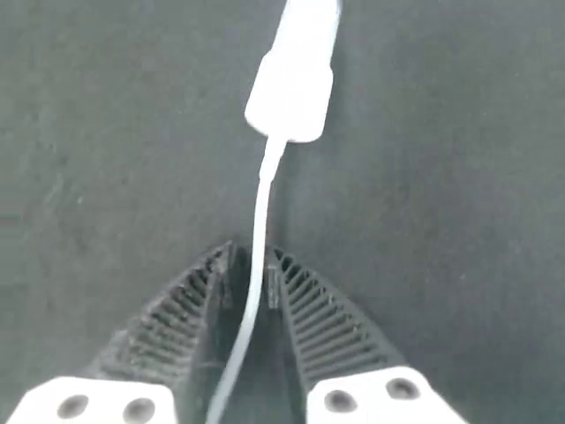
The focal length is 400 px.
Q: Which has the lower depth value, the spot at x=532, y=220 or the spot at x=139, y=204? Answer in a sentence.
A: The nearer to the camera, of the spot at x=532, y=220 and the spot at x=139, y=204, is the spot at x=139, y=204.
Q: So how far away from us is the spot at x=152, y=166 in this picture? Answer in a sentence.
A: The range from the camera to the spot at x=152, y=166 is 5.2 inches.
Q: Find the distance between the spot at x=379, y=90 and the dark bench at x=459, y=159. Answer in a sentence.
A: The spot at x=379, y=90 and the dark bench at x=459, y=159 sit about 1.6 inches from each other.
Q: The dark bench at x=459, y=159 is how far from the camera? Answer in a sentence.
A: Judging by eye, the dark bench at x=459, y=159 is 5.9 inches from the camera.
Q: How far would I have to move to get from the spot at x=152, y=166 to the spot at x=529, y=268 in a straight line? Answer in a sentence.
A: Measured in 3D, the distance from the spot at x=152, y=166 to the spot at x=529, y=268 is 5.6 inches.
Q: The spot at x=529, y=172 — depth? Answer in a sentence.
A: The camera's distance to the spot at x=529, y=172 comes out to 6.1 inches.
